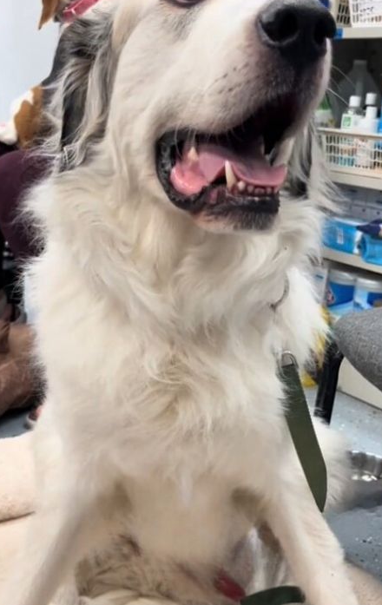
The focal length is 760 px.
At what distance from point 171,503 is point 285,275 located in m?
0.36

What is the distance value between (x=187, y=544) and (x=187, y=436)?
0.83 ft

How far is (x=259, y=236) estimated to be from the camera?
96 cm

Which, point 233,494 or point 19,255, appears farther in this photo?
point 19,255

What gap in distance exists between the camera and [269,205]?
34.6 inches

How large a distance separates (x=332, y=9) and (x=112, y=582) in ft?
6.12

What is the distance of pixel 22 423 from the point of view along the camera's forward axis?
218cm

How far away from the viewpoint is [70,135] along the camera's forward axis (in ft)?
3.63

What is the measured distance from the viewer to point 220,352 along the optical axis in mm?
1002

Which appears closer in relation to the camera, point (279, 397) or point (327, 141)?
point (279, 397)

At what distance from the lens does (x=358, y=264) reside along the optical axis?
2458 mm

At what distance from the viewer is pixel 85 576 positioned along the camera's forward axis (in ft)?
4.09

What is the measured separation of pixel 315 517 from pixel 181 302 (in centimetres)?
36

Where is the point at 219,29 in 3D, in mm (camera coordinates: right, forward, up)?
(32, 880, 312)

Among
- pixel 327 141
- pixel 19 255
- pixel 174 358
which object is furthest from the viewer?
pixel 327 141

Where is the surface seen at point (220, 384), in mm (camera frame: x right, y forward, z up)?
(37, 980, -106)

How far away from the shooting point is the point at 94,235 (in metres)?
1.00

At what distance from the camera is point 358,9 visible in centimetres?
231

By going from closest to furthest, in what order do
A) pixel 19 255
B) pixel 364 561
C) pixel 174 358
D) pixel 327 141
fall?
pixel 174 358
pixel 364 561
pixel 19 255
pixel 327 141

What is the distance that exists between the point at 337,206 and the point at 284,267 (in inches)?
7.9

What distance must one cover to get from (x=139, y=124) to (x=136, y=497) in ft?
1.70

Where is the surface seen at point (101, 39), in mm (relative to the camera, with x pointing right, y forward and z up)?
(-127, 1097, 373)
